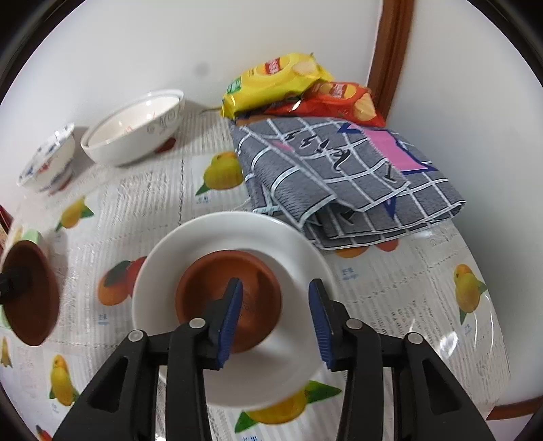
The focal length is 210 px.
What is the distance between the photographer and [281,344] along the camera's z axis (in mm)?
130

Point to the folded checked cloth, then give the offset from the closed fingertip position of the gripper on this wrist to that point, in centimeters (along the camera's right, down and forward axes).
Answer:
(339, 176), offset (6.8, -9.6, 8.3)

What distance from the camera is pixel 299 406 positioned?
11.8 centimetres

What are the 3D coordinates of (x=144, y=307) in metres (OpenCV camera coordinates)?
(-0.080, 0.046, 0.103)

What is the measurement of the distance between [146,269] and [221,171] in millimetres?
169

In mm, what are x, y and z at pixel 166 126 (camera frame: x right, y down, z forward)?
(-154, -148, 240)

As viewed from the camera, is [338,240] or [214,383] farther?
[338,240]

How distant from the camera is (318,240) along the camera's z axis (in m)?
0.176

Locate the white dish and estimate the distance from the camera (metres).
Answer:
(302, 294), 0.134 metres

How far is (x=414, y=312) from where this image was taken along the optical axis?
160 millimetres

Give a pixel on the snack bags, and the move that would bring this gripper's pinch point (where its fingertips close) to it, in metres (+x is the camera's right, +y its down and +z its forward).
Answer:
[298, 88], offset (0.034, -0.254, 0.133)

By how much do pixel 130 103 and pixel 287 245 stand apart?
427 millimetres

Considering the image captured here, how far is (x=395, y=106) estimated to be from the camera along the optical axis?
1.283 feet

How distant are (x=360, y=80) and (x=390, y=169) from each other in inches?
14.09

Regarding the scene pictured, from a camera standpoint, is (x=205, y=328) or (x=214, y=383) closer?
(x=205, y=328)

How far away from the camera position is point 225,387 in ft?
0.301

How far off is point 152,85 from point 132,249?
0.344 m

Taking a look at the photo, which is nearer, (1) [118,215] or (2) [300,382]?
(2) [300,382]

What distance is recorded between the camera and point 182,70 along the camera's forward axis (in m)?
0.291

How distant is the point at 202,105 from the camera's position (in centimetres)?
36.6
